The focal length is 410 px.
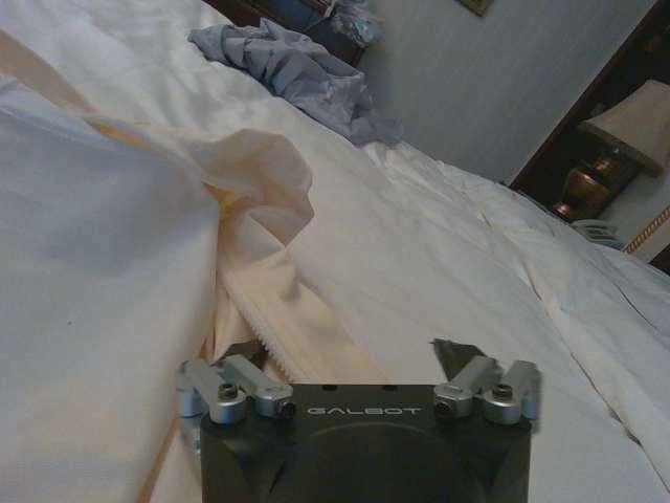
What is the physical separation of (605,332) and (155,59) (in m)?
0.69

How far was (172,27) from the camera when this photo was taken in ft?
2.79

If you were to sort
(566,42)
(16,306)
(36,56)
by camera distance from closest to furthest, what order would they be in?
(16,306), (36,56), (566,42)

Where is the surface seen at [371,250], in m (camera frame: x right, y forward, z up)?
(0.043, 0.433, 0.004)

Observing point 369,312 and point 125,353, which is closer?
point 125,353

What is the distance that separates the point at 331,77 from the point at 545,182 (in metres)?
2.77

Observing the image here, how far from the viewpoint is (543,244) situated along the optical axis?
0.77 m

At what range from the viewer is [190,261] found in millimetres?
228

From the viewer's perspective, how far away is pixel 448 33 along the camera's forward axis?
9.847ft

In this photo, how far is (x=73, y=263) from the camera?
20.9 cm

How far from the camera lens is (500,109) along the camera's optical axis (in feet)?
10.47

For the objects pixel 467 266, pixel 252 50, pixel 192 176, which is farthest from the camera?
pixel 252 50

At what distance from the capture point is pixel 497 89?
313.5cm

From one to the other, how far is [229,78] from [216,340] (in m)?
0.63

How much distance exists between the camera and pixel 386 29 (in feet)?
9.95

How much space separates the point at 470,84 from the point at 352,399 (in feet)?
11.39

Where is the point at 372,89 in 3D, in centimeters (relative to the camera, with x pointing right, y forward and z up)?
(32.9, 318.8, 128.5)

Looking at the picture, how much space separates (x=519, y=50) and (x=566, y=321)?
312.8 cm

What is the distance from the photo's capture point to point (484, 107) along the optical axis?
3.20m

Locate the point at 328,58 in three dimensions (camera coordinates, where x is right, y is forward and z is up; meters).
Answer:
(-0.004, 1.004, 0.483)

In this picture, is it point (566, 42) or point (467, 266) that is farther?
point (566, 42)

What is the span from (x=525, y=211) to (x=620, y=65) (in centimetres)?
273.5

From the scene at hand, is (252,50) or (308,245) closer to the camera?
(308,245)
